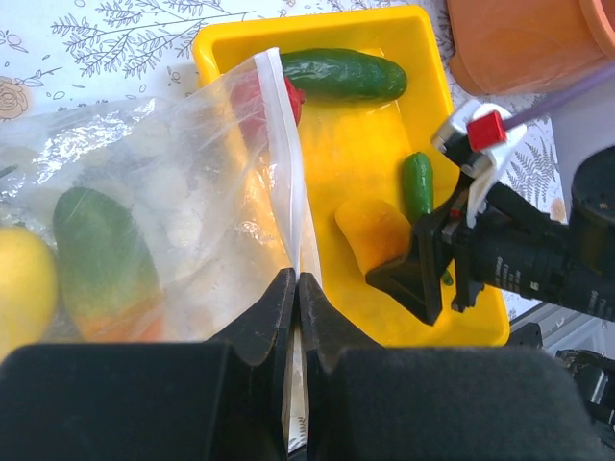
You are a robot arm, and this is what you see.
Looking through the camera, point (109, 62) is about 291 millimeters away.
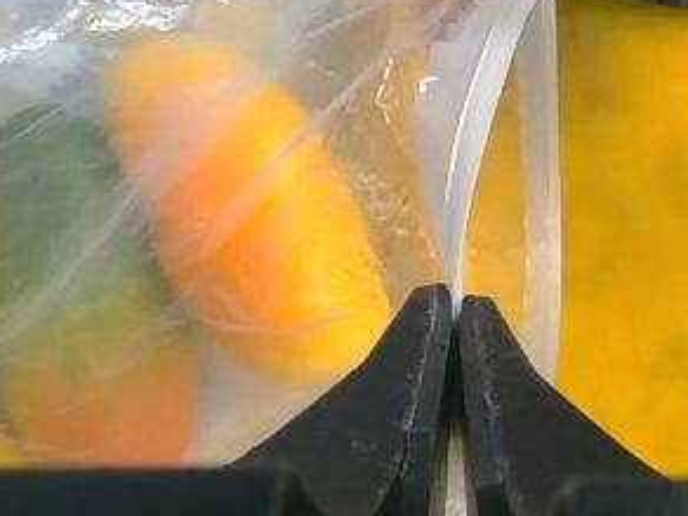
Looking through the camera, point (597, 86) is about 419 millimeters away.
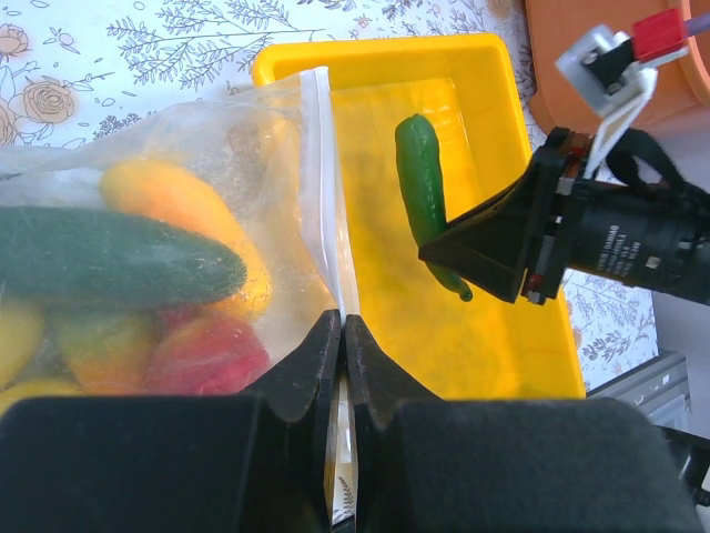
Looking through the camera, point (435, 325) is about 417 millimeters away.
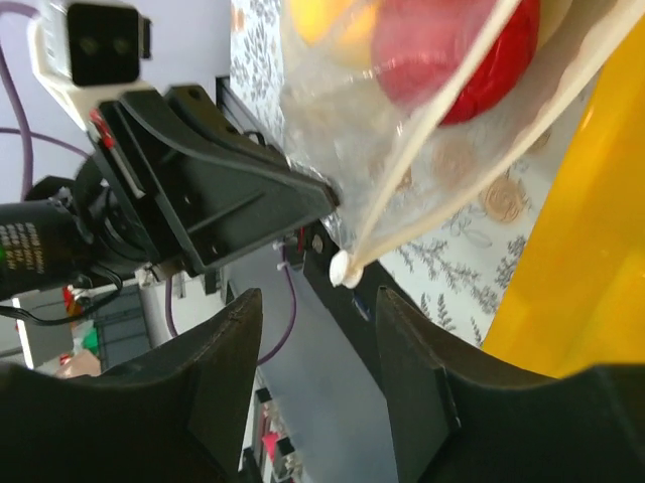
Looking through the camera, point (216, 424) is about 84 millimeters away.
